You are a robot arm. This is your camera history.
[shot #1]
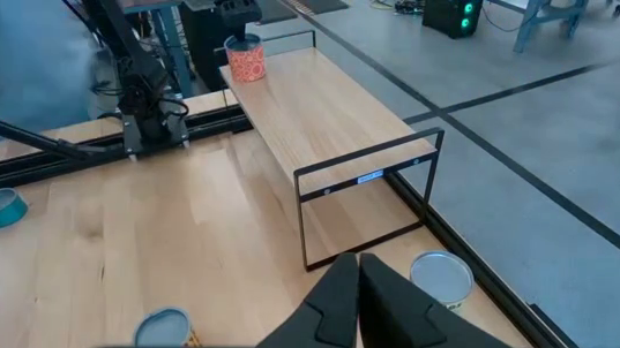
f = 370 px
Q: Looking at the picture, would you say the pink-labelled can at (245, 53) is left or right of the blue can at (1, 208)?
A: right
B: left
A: A
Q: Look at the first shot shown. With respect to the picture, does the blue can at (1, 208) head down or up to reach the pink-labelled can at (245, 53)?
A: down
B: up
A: B
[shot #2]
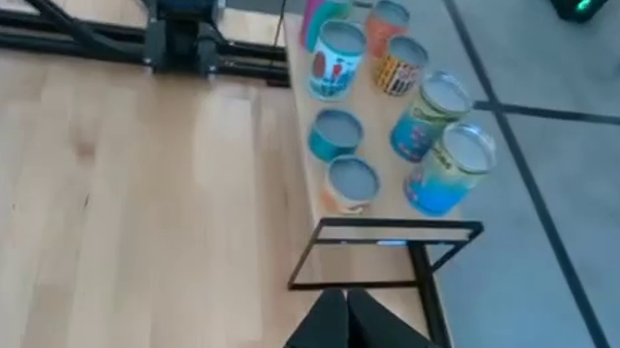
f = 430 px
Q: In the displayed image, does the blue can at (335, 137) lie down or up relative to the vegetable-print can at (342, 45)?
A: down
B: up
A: A
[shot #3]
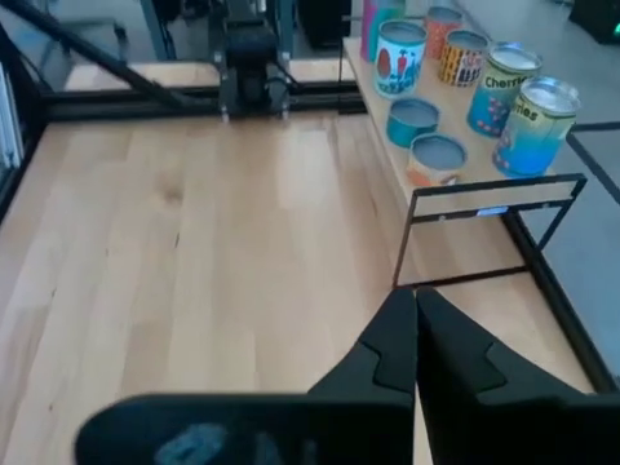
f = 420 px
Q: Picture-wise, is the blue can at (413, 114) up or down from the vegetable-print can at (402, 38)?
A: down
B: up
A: A
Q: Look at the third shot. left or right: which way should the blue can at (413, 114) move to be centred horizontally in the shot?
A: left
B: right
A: A
